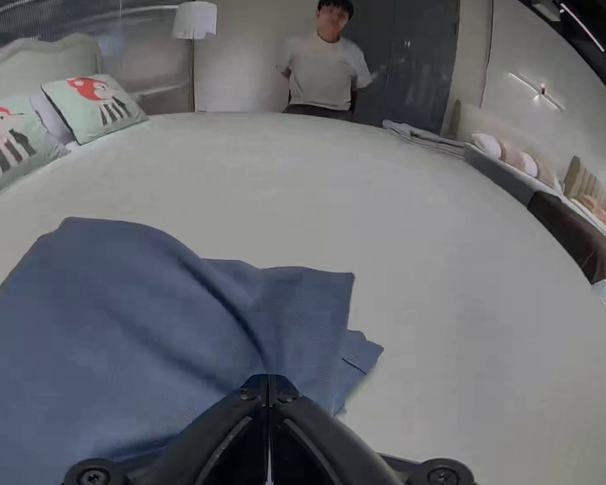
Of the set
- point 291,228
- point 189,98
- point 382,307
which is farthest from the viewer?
point 189,98

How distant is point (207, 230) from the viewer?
21.9cm

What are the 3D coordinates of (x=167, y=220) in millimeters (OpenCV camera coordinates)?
(-137, -25, 228)

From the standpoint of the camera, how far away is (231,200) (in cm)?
27.5

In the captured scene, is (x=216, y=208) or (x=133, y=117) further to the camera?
(x=133, y=117)

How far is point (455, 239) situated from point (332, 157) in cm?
29.3

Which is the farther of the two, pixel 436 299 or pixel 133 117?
pixel 133 117

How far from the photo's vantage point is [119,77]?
121.1 centimetres

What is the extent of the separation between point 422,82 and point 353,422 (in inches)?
119.87

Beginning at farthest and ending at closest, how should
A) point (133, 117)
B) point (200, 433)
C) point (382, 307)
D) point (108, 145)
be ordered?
1. point (133, 117)
2. point (108, 145)
3. point (382, 307)
4. point (200, 433)

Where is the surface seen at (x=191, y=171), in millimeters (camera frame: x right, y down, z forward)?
(-169, -114, 349)

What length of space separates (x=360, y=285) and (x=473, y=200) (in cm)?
40.6

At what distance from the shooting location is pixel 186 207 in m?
0.25

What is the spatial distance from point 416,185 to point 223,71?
261.0cm

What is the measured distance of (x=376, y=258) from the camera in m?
0.22

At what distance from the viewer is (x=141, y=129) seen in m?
0.74

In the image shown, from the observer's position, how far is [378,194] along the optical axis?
0.35 m

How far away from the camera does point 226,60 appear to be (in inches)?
81.59

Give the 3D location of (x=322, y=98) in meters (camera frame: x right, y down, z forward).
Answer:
(0.123, -0.809, 1.257)

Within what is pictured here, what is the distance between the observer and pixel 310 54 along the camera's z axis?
108.3cm

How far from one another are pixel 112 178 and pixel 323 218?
0.35 m

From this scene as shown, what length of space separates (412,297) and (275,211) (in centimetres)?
15.9

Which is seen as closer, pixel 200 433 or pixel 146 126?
pixel 200 433
